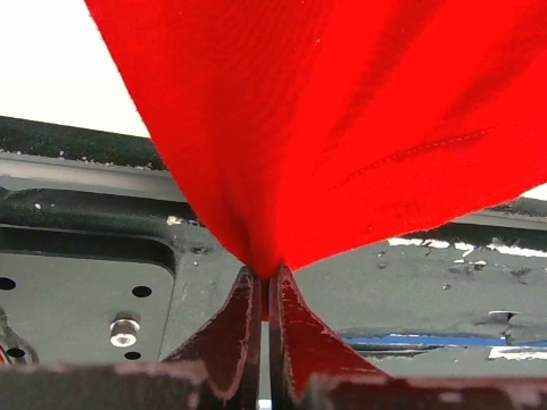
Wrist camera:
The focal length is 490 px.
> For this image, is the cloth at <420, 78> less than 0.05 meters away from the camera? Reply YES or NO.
NO
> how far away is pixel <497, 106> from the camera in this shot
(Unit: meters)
0.134 meters
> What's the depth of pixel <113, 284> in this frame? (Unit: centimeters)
15.6 centimeters
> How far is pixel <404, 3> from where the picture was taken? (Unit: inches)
4.4 inches
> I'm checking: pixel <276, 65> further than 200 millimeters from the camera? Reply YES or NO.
NO
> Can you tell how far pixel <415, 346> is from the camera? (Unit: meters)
0.217 meters
